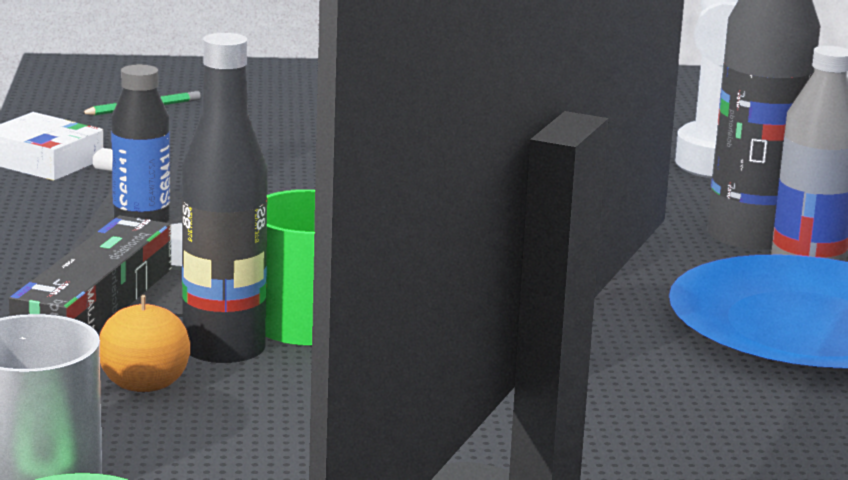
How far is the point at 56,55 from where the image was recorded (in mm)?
2116

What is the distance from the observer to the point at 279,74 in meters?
2.08

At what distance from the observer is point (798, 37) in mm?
1609

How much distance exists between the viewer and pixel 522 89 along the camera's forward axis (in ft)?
3.34

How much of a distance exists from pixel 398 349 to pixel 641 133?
383mm

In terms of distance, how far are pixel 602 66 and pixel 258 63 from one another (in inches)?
40.07

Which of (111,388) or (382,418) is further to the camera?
(111,388)

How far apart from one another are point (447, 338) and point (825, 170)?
0.70m

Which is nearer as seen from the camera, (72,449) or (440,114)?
(440,114)

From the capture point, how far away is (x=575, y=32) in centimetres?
108.4

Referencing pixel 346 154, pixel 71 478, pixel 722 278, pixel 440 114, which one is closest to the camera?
pixel 346 154

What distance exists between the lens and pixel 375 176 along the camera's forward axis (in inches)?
33.61

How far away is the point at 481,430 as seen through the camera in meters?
1.34

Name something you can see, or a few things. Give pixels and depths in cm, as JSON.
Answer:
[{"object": "bottle", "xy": [224, 215], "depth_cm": 138.3}]

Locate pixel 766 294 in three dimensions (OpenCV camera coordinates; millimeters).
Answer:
(270, 43, 1573)

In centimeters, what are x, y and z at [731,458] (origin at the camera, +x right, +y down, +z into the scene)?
(20.3, 14.5, 131.9)

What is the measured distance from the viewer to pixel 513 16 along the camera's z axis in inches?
38.73

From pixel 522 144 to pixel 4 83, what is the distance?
3824mm
